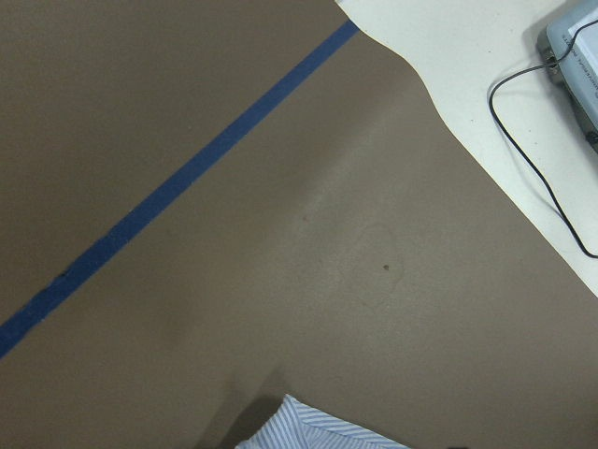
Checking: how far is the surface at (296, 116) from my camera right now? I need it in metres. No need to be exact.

0.26 metres.

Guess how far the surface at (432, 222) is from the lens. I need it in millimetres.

287 millimetres.

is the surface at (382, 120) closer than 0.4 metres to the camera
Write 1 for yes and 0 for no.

1

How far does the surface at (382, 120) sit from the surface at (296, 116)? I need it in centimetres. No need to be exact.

6 centimetres.

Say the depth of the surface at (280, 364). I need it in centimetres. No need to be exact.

22 centimetres.

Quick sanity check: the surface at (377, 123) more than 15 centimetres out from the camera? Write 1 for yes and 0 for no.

1

